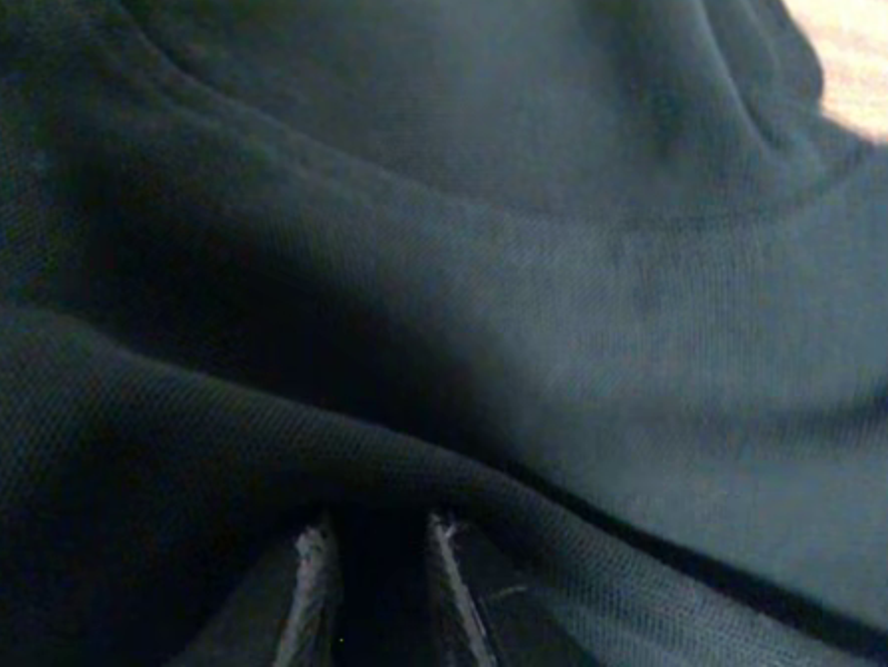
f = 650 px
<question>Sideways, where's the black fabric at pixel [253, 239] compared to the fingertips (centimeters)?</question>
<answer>2.2cm left to line up with the black fabric at pixel [253, 239].</answer>
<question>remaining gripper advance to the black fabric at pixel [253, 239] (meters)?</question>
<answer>Estimated 0.037m.</answer>
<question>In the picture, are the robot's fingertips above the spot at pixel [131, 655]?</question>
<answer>Yes.</answer>
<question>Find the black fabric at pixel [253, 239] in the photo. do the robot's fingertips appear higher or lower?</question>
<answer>The robot's fingertips are lower in the photo.</answer>
